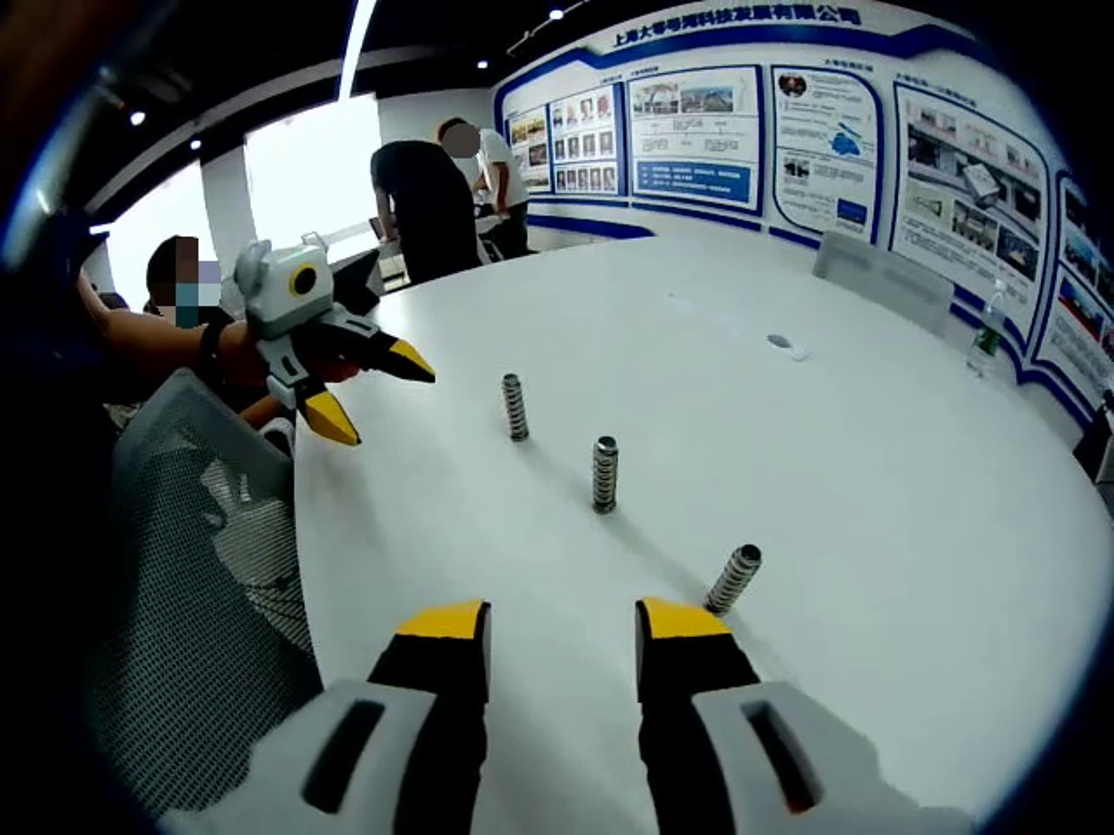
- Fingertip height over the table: 2.8 inches.
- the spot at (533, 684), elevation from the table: 0.0 inches.
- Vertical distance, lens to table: 7.8 inches.
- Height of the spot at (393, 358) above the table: 3.2 inches.
